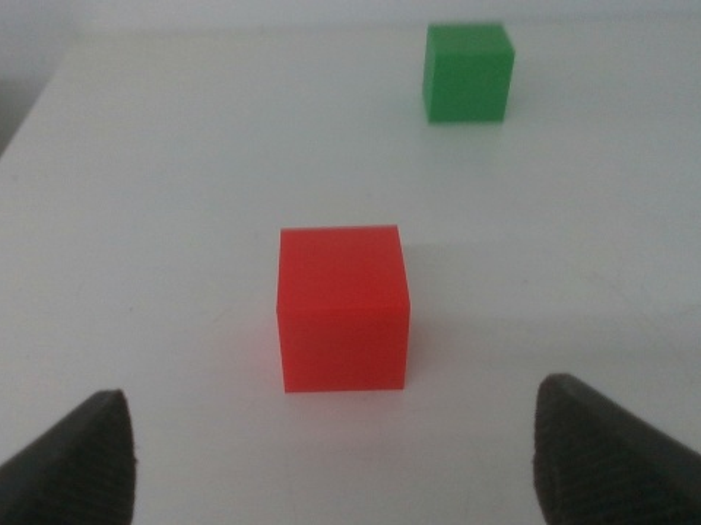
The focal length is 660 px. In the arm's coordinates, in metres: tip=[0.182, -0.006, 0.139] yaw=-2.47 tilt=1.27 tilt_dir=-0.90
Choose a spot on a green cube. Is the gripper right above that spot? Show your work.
Green cube: pixel (468, 72)
Going straight down, the gripper lands: below the image
Offset right in the image ≈ 0.094 m
Offset up in the image ≈ 0.335 m
Image right, in the arm's axes = (cos(yaw), sin(yaw)) = (cos(-2.47), sin(-2.47)) = (-0.783, -0.622)
Image up, in the arm's axes = (-sin(yaw), cos(yaw)) = (0.622, -0.783)
Move = offset right · image right + offset up · image up = 0.094 · (-0.783, -0.622) + 0.335 · (0.622, -0.783) = (0.135, -0.321) m
Goal = tip + move = (0.182, -0.006) + (0.135, -0.321) = (0.317, -0.327) m
Distance to move = √(0.135² + (-0.321)²) = 0.348 m
Lined up (within 0.02 m)? 0.348 ≥ 0.02, so no
